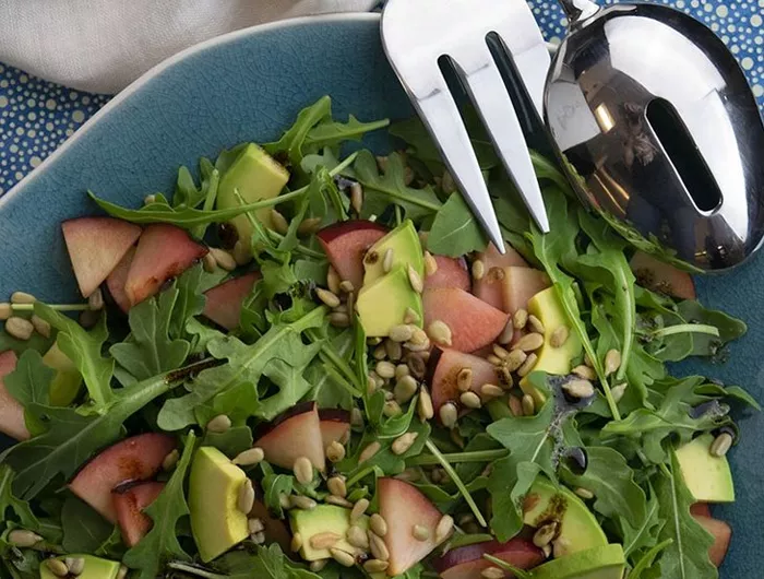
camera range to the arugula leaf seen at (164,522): 45.4 cm
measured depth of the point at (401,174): 48.2 cm
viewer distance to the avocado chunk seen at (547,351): 47.1 cm
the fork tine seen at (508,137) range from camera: 47.7 cm
